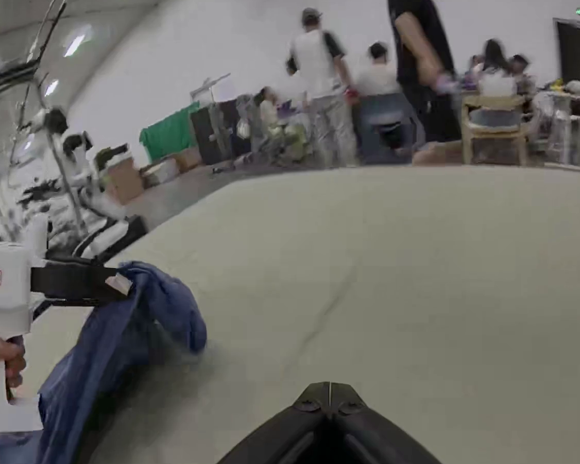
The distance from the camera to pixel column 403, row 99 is 255.9 cm.
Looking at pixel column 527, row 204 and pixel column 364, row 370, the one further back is pixel column 527, row 204.
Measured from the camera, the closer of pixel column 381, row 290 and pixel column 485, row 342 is pixel column 485, row 342.
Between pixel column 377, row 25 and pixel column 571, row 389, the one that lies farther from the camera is pixel column 377, row 25.
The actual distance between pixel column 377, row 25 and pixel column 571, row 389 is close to 623.7 cm.
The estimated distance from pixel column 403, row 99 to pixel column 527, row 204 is 231.1 cm.
